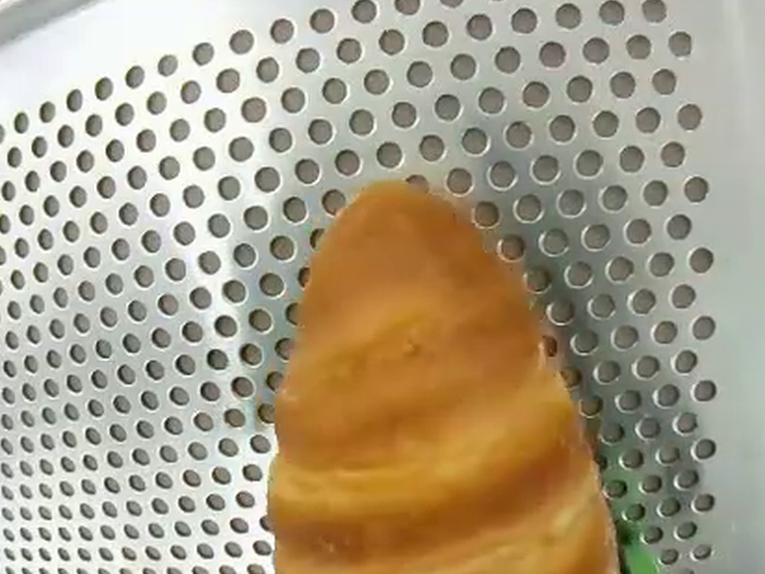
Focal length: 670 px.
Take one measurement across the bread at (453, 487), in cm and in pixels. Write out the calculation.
Physical size ≈ 5.4 cm
Edge pixels: (276, 542), (588, 447)
Apparent size = sqrt((588 - 276)^2 + (542 - 447)^2) = 326 px
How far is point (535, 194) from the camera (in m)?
0.121
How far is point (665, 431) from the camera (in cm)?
13.7
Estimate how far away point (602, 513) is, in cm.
11.2
